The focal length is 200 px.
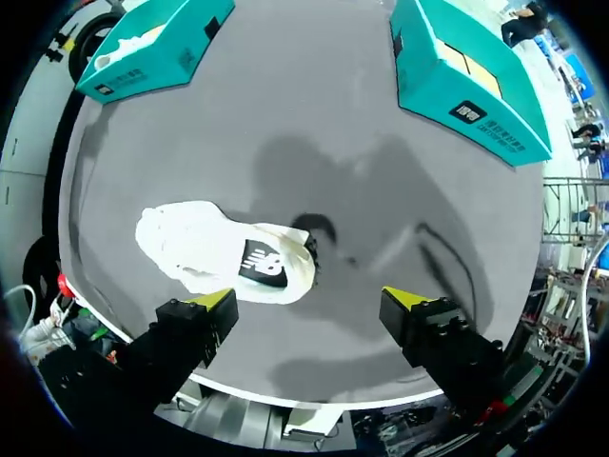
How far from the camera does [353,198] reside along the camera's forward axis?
29.0cm

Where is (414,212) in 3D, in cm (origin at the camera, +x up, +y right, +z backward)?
(1.0, 16.9, -29.2)

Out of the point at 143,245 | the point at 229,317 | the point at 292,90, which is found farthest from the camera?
the point at 292,90

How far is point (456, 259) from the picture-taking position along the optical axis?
0.967ft

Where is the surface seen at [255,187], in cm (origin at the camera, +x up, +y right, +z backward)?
(4.7, -7.9, -28.8)

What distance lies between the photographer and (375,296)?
0.295m

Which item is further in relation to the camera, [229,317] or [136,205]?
[136,205]

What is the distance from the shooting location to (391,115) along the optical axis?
286 millimetres

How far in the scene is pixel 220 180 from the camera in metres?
0.287

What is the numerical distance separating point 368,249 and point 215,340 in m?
0.253

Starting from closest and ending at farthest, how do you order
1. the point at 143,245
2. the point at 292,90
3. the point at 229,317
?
the point at 229,317
the point at 143,245
the point at 292,90

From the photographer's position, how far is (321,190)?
289mm

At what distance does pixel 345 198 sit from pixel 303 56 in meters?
0.274

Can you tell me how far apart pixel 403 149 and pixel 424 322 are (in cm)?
29.3

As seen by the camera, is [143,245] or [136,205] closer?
[143,245]

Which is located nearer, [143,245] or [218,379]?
[143,245]

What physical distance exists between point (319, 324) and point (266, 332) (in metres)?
0.090

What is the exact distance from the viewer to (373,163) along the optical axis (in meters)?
0.288

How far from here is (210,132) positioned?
0.932ft

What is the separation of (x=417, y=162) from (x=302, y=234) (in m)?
0.220

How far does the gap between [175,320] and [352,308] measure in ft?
0.932

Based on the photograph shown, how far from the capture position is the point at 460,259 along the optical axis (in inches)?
11.61

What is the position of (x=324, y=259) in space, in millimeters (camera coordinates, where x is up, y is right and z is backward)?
(-59, 24, -293)
